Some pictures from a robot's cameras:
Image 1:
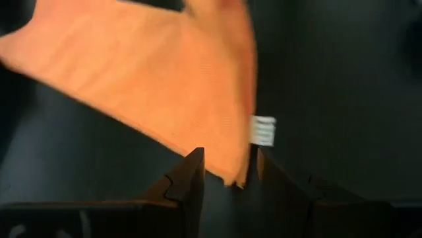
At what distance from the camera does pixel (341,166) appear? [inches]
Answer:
Roughly 6.5 inches.
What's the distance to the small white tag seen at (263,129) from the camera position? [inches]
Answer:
Roughly 7.4 inches.
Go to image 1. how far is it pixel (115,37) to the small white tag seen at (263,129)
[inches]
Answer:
Roughly 7.7 inches.
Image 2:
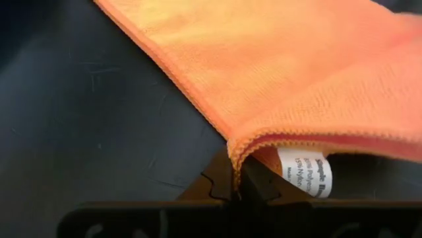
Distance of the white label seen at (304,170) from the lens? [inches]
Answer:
Roughly 4.1 inches.
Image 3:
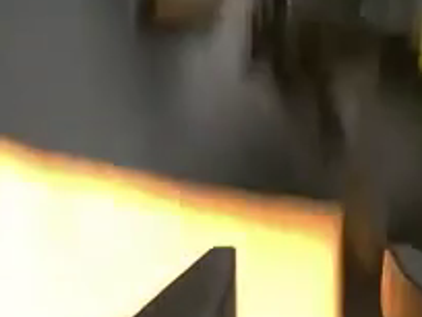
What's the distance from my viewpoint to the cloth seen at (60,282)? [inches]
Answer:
Roughly 9.3 inches.
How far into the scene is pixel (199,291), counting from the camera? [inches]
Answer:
Roughly 3.4 inches.
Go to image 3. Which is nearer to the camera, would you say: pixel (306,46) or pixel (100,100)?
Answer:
Pixel (306,46).
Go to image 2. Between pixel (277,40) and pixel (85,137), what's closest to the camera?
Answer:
Pixel (85,137).
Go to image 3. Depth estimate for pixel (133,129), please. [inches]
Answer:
Roughly 11.2 inches.
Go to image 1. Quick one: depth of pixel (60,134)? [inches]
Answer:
Roughly 9.1 inches.
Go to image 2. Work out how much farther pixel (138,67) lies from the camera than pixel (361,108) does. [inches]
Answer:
Roughly 1.4 inches.
